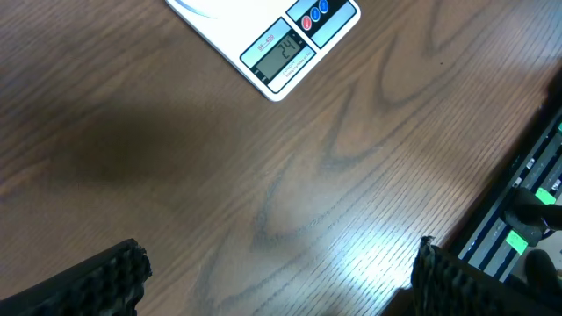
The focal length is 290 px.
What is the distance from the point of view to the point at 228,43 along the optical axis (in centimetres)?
30.0

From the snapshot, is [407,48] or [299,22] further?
[407,48]

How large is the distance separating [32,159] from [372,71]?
0.38 m

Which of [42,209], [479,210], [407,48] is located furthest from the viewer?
[407,48]

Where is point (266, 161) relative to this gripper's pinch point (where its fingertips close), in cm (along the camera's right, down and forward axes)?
(-1.7, -3.0, 21.4)

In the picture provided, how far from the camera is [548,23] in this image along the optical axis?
1.238 ft

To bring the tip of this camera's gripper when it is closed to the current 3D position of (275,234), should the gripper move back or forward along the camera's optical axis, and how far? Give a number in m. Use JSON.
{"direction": "forward", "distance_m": 0.207}

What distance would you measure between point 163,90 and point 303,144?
161 mm

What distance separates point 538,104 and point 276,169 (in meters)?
0.35

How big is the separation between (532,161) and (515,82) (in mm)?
106

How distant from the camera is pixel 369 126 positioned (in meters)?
0.33

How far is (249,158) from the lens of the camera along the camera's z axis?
0.31 m

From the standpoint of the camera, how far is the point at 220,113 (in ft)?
1.01

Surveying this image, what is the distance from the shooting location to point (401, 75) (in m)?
0.34

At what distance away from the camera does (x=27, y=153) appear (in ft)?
0.92

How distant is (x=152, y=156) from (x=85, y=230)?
3.76 inches

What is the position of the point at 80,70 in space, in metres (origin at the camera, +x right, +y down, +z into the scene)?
(-0.212, -0.092, 0.295)

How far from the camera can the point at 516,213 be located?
312 mm

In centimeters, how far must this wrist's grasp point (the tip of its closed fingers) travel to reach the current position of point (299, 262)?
22.1

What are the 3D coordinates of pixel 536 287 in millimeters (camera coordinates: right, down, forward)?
(277, 141, 309)

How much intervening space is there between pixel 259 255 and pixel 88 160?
0.20 meters

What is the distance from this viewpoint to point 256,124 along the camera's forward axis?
31.3 centimetres

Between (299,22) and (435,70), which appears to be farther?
(435,70)

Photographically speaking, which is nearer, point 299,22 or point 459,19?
point 299,22

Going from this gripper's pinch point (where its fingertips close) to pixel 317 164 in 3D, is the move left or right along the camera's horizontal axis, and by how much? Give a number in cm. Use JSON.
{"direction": "right", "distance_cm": 3.9}

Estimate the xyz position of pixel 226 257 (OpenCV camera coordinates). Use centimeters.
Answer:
(-5.9, 10.2, 29.3)

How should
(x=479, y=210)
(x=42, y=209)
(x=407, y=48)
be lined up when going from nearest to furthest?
(x=42, y=209) < (x=479, y=210) < (x=407, y=48)
